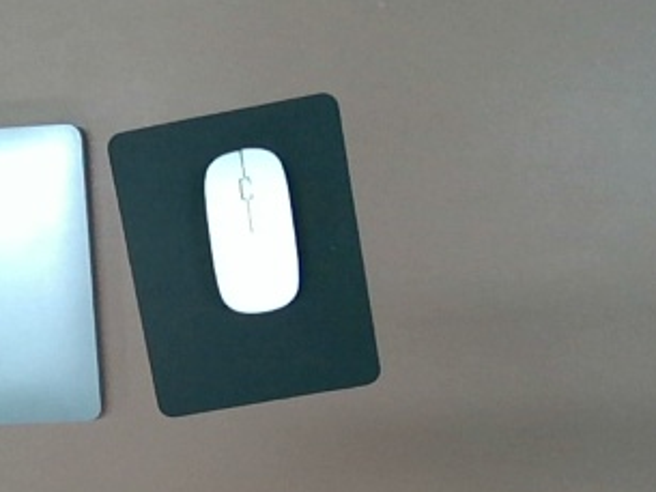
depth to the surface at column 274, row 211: 23in.
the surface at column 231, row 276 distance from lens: 23in.
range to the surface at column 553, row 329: 24in.
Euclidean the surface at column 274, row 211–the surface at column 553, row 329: 9in.
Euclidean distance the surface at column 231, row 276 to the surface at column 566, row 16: 11in.
